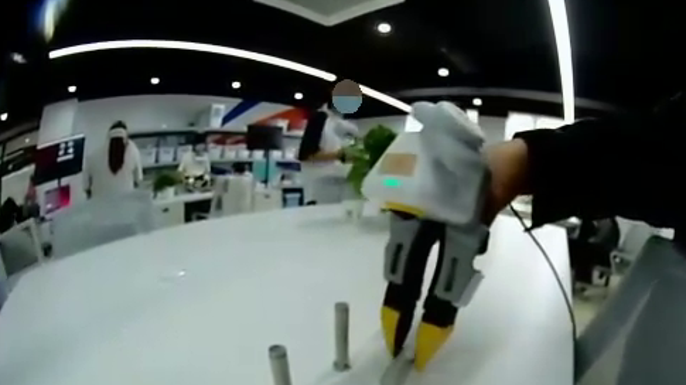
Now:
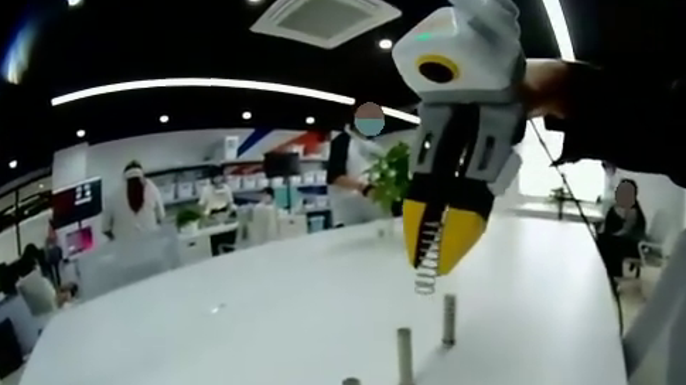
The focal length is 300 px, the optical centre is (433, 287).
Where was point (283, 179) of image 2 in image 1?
[264, 152]
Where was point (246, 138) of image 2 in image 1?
[233, 107]
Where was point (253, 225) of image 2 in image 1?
[228, 196]
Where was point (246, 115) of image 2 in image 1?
[236, 84]
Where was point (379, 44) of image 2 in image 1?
[377, 27]
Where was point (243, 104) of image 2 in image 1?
[235, 73]
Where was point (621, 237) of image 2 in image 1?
[594, 244]
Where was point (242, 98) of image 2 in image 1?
[234, 67]
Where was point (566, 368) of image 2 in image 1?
[510, 362]
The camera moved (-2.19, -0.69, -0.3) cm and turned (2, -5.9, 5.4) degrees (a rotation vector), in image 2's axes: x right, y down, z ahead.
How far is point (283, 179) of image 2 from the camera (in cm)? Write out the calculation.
In image 1: (264, 152)
Lens distortion: too large to triangulate
Depth ≈ 349.6 cm
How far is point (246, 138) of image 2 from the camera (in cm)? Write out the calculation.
In image 1: (233, 107)
Lens distortion: too large to triangulate
Depth ≈ 358.7 cm
